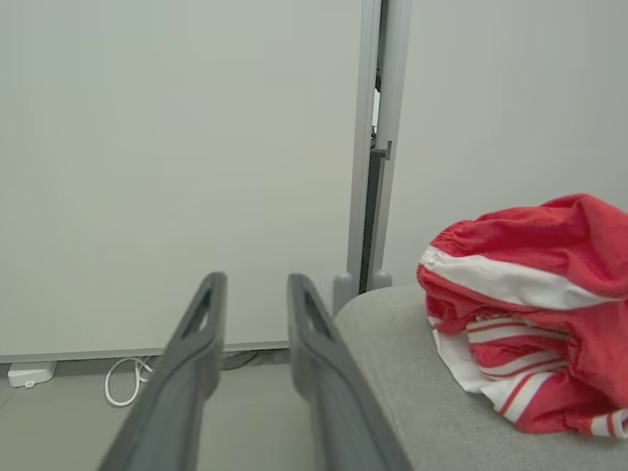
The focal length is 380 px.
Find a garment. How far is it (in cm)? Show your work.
Pixel: (555, 343)
Endpoints: (536, 207), (602, 435)
Apparent size = √((602 − 536)² + (435 − 207)²) = 237 px
True size ≈ 16.1 cm
Distance from the camera = focal length × true size / apparent size = 380 × 16.1 / 237 = 25.8 cm
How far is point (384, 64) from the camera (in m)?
0.623
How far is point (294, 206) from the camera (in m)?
0.718
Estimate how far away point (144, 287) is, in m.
0.778
